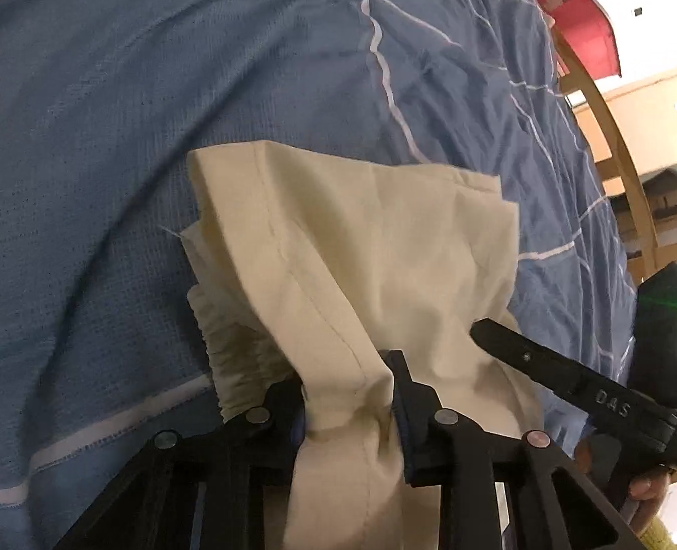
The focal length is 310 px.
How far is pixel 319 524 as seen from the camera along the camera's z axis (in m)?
0.06

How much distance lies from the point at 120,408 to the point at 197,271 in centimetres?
5.8

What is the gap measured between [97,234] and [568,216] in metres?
0.55

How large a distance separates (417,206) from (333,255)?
0.05 metres

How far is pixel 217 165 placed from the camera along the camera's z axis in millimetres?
91

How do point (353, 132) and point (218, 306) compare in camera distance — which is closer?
point (218, 306)

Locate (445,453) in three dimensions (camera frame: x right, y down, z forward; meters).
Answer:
(0.027, 0.046, 0.066)

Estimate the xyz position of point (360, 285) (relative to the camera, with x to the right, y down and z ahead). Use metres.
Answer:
(0.008, 0.004, 0.120)

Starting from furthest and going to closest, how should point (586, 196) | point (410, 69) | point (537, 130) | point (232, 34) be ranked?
point (586, 196), point (537, 130), point (410, 69), point (232, 34)

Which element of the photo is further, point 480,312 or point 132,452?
point 480,312

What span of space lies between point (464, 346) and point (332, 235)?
0.10m

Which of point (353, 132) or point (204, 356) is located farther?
point (353, 132)

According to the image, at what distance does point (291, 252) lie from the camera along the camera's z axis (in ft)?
0.34

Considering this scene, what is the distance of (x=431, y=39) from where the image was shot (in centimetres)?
26.3

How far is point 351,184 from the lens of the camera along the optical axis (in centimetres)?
12.2

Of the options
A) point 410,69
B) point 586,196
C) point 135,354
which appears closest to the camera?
point 135,354

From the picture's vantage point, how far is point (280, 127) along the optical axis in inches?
5.46

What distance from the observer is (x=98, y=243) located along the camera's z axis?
3.38 inches

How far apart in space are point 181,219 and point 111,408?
2.96 inches

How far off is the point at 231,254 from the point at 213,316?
0.103 ft

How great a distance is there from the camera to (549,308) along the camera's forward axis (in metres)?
0.26

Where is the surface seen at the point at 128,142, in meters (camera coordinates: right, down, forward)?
(-0.086, -0.054, 0.096)

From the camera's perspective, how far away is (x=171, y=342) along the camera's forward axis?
96mm
